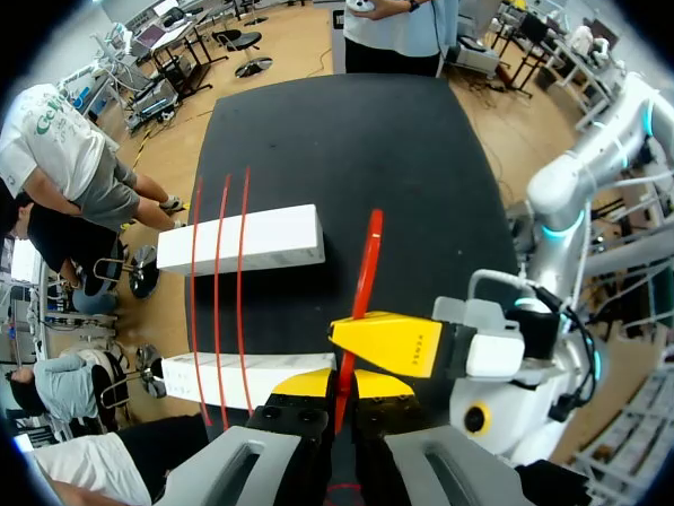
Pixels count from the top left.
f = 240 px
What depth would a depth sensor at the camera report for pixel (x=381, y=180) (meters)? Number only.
0.449
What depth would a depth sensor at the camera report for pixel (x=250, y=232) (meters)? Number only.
0.320
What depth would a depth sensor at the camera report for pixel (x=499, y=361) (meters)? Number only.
0.087
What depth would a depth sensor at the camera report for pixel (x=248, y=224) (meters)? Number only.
0.323
